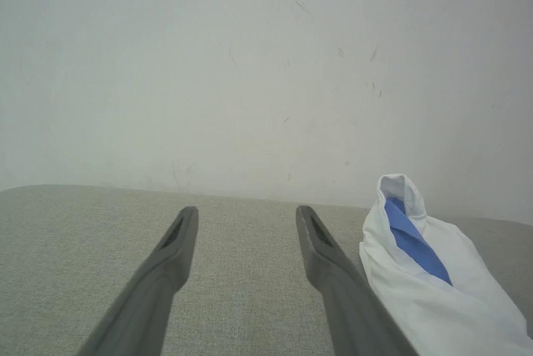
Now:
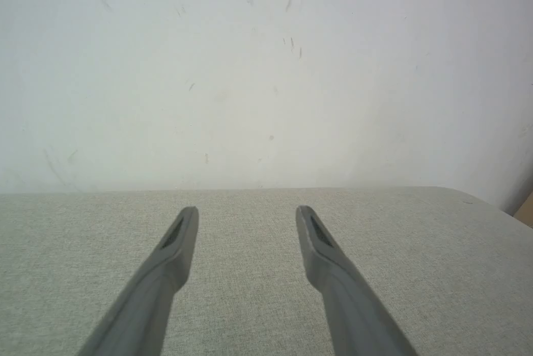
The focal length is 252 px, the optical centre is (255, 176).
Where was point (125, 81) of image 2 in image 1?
[237, 114]
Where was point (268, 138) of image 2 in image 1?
[343, 163]
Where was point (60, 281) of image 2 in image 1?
[207, 248]
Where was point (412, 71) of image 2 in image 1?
[486, 108]
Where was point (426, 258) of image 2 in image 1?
[488, 276]
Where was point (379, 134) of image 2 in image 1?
[450, 166]
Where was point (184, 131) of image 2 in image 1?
[274, 153]
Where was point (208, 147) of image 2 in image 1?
[291, 167]
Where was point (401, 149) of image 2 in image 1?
[474, 181]
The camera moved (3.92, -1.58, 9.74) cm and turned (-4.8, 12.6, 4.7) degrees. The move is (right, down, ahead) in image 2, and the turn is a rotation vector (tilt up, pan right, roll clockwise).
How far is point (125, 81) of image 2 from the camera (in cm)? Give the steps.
Same point in image 1: (237, 114)
Lens distortion: small
With the camera's turn undone = (237, 114) rotated by (4.8, -12.6, -4.7) degrees = (172, 92)
Shift in x = 172 - 125 = 47 px
Pixels from centre = 172 - 255 = -83 px
Depth = (focal length · move right - pixels from centre · move ahead) / shift = (252 · 3.92 - (-83) · 9.74) / 47 = (987.84 - (-808.42)) / 47 = 1796.26 / 47 = 38.2 cm
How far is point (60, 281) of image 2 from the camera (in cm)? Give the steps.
Same point in image 1: (207, 248)
Lens distortion: small
With the camera's turn undone = (207, 248) rotated by (4.8, -12.6, -4.7) degrees = (154, 236)
Shift in x = 154 - 60 = 94 px
Pixels from centre = 154 - 255 = -101 px
Depth = (focal length · move right - pixels from centre · move ahead) / shift = (252 · 3.92 - (-101) · 9.74) / 94 = (987.84 - (-983.74)) / 94 = 1971.58 / 94 = 21.0 cm
